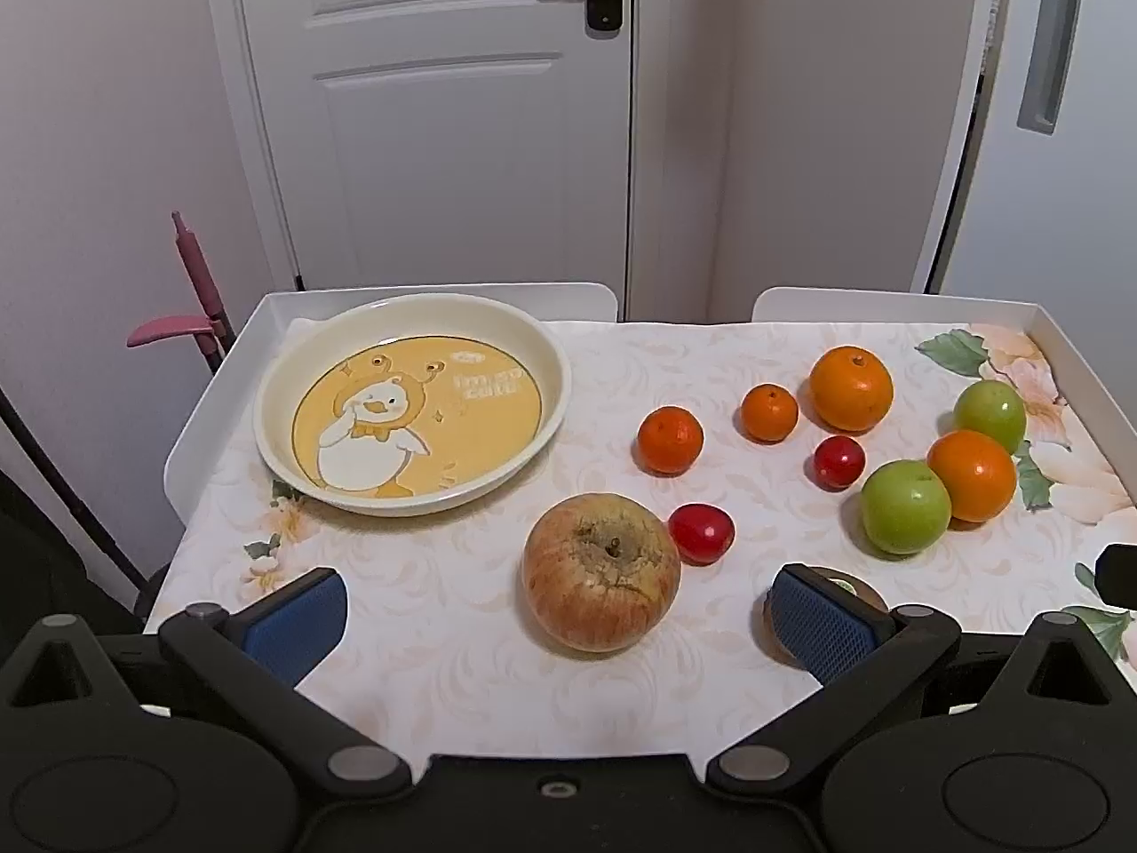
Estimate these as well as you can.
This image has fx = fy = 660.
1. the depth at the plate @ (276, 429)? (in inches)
It's roughly 15.3 in from the lens.
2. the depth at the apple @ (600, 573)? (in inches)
It's roughly 10.6 in from the lens.
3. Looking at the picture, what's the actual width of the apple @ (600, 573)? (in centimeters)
I'd estimate 7.2 cm.
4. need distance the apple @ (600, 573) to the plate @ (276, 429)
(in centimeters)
I get 23.5 cm.
